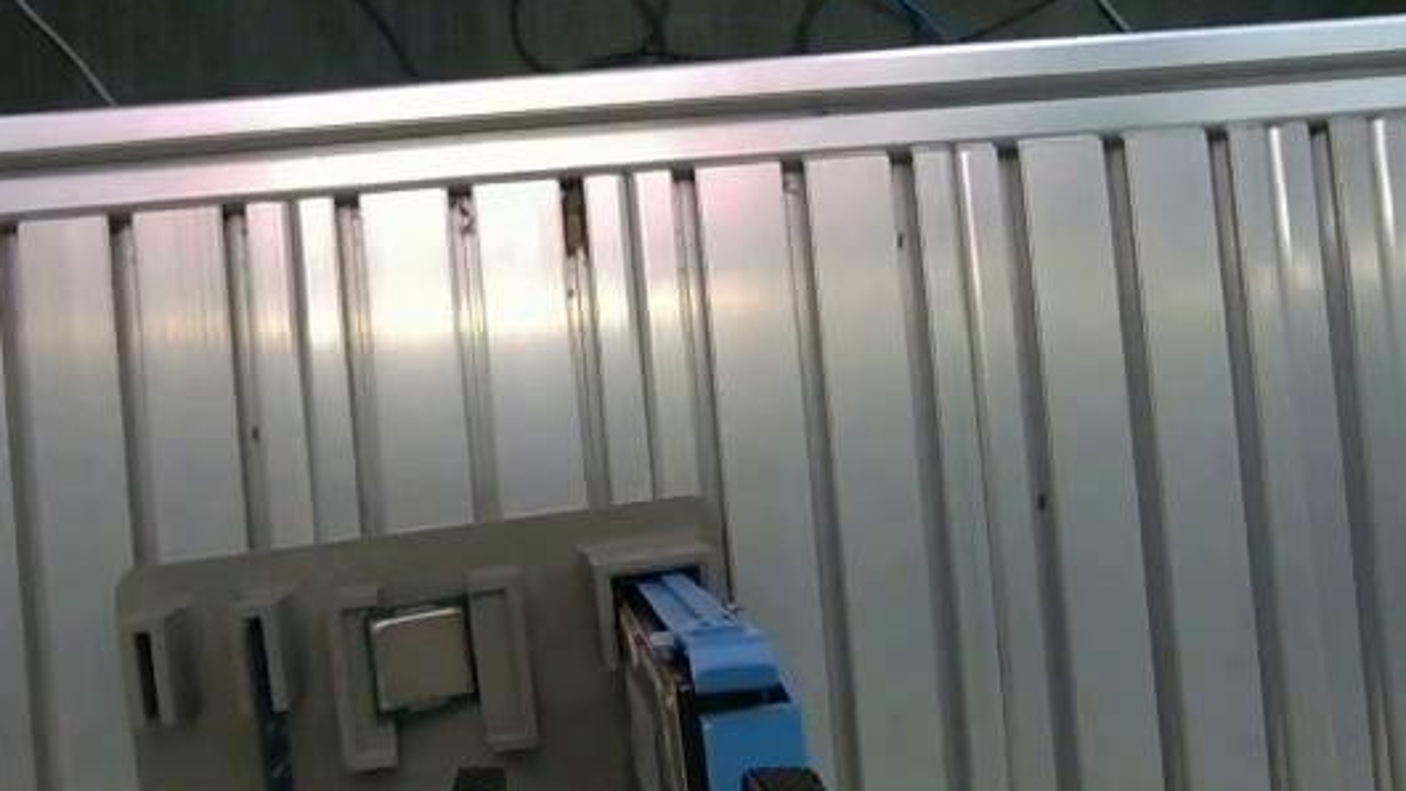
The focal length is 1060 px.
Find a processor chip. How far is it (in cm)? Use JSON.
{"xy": [415, 664], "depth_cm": 35.1}
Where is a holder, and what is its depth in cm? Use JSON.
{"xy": [226, 585], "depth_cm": 35.8}
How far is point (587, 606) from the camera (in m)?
0.362
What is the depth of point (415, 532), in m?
0.362
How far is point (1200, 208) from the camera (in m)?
0.385
